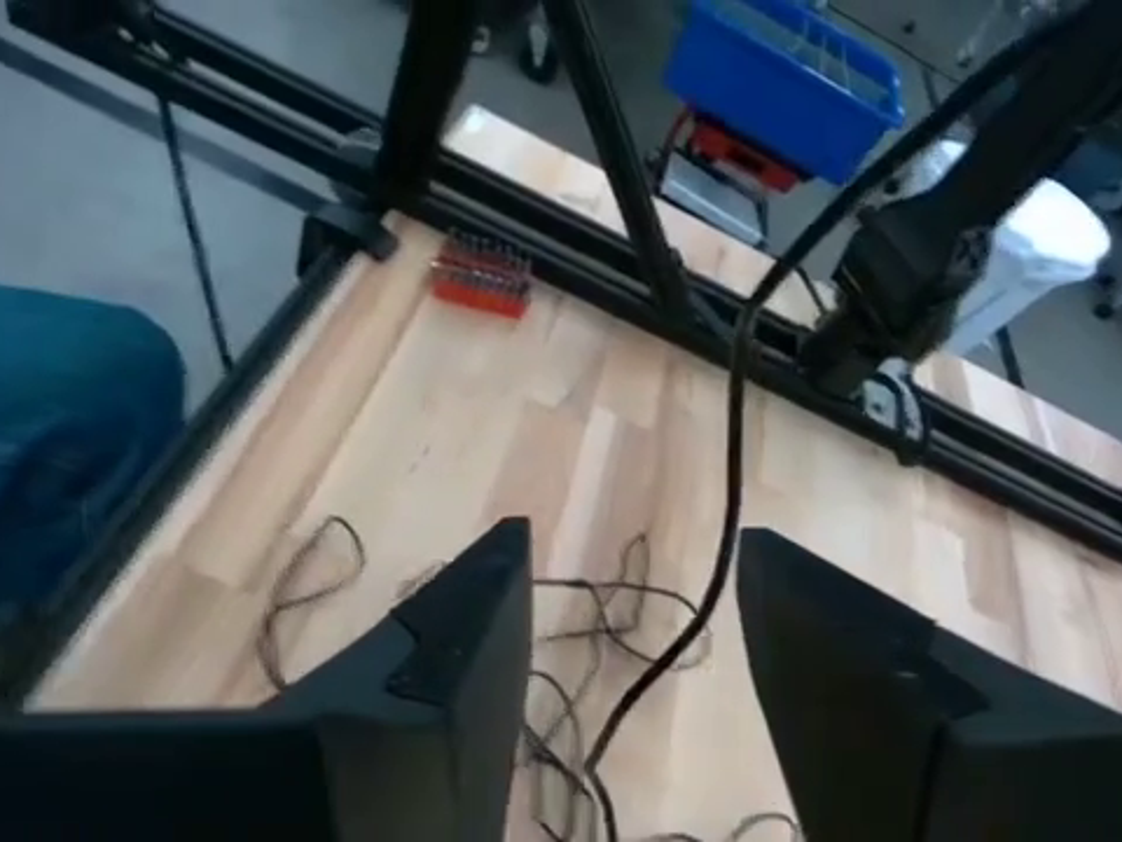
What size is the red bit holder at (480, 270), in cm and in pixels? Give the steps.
Actual size ≈ 6.7 cm
Edges: (433, 262), (528, 286)
Size in pixels = √((528 − 433)² + (286 − 262)²) = 98 px
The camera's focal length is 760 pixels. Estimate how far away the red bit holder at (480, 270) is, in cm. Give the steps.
Distance from the camera = focal length × actual size / size in pixels = 760 × 6.7 / 98 = 52.0 cm
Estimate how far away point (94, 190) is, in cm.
139.1
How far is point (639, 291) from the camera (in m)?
0.576
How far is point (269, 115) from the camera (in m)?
0.533
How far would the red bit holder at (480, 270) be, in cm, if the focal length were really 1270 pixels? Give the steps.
Distance from the camera = focal length × actual size / size in pixels = 1270 × 6.7 / 98 = 86.8 cm
